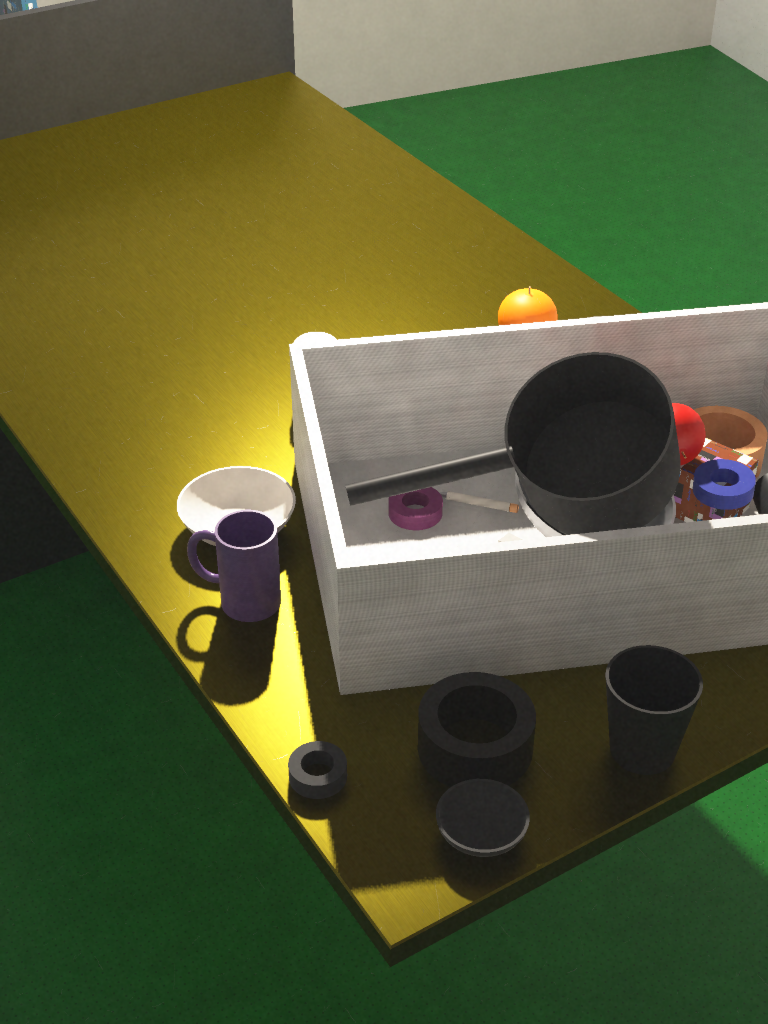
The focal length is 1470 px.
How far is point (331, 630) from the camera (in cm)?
152.2
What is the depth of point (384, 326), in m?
2.049
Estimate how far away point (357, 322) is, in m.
2.058
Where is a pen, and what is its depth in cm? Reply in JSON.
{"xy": [480, 501], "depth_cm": 172.5}
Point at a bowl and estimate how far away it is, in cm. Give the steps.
Position in the image: (234, 495)
Opposite edges: (177, 500), (295, 499)
Size in the image = sqrt((295 - 177)^2 + (500 - 499)^2) = 118 px
Physical size ≈ 13.5 cm
Depth = focal length * physical size / size in the image = 1470 * 13.5 / 118 = 168.2 cm
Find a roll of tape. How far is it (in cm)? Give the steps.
Position in the image: (321, 782)
Opposite edges: (288, 770), (346, 770)
Size in the image = 346 - 288 = 58 px
Physical size ≈ 5.5 cm
Depth = focal length * physical size / size in the image = 1470 * 5.5 / 58 = 139.4 cm
